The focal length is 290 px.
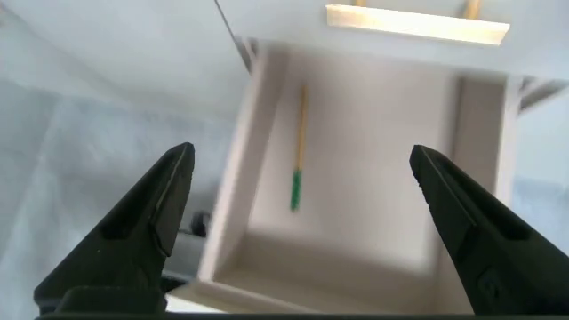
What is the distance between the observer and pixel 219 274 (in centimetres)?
39.5

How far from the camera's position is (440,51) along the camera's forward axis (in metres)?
0.303

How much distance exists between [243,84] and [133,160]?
0.659 m

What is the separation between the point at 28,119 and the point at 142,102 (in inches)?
19.75

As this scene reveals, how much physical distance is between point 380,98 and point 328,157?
0.469 feet

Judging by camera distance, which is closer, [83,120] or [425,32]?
[425,32]

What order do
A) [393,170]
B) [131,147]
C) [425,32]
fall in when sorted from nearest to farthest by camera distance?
[425,32]
[393,170]
[131,147]

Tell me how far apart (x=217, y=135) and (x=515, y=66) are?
30.95 inches

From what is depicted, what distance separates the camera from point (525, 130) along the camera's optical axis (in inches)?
17.28

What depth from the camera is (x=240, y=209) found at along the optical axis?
442 millimetres

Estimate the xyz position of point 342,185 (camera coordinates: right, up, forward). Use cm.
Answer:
(10.4, -4.6, 50.8)

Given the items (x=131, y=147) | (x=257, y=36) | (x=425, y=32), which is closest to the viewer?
(x=425, y=32)

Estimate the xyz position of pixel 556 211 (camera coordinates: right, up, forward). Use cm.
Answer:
(74.2, -14.2, 78.2)

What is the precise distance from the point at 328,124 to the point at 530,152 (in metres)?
0.368

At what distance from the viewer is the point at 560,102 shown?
1.146ft

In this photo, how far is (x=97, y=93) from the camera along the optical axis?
2.496 ft

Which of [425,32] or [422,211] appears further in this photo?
[422,211]

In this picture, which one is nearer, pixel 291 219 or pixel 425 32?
pixel 425 32

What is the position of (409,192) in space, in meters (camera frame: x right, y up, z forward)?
(0.213, -0.056, 0.488)

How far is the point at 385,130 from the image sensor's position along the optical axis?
0.511 m

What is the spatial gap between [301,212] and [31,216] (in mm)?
1056

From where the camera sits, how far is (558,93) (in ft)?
1.088

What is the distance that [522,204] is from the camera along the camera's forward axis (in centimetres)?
79.5
